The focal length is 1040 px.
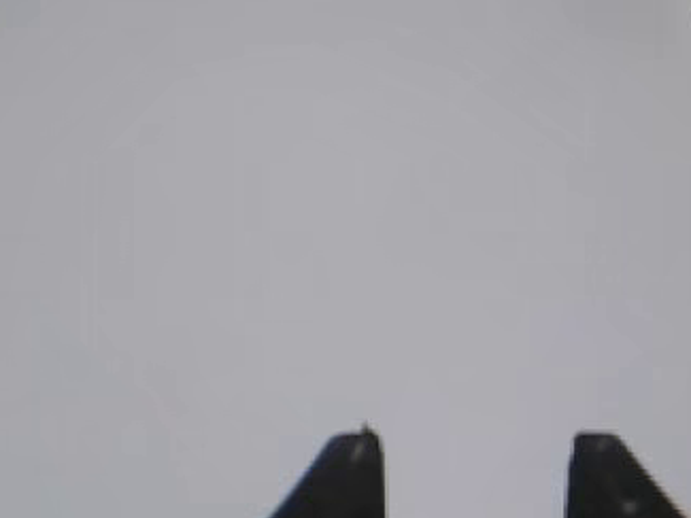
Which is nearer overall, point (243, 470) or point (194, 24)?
point (243, 470)

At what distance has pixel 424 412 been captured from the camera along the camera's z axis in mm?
351

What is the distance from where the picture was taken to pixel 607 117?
1.395 ft

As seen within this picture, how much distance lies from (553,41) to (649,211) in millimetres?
107

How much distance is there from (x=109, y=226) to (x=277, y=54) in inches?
4.50

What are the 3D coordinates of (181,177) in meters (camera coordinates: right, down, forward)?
(-0.067, -0.034, 0.437)

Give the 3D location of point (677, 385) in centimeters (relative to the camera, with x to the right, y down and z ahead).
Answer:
(11.2, 4.3, 34.4)

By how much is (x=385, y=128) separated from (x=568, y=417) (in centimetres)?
15.6

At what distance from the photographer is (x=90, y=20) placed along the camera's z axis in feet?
1.676

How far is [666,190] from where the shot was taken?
0.396m

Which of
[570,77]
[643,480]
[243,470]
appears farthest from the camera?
[570,77]

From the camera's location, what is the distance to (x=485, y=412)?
0.348 metres

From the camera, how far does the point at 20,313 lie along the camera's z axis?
1.323 ft

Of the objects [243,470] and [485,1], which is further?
[485,1]

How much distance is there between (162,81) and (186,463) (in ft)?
0.635

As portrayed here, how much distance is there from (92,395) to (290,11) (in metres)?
0.213

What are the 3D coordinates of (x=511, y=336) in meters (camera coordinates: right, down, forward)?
(0.059, 0.028, 0.365)

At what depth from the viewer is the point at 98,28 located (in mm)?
506

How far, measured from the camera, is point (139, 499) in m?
0.348

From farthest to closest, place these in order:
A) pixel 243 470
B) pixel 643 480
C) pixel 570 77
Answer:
pixel 570 77 → pixel 243 470 → pixel 643 480

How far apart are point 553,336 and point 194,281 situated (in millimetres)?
136

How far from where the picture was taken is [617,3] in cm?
46.9

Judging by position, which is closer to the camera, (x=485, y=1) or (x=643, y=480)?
(x=643, y=480)
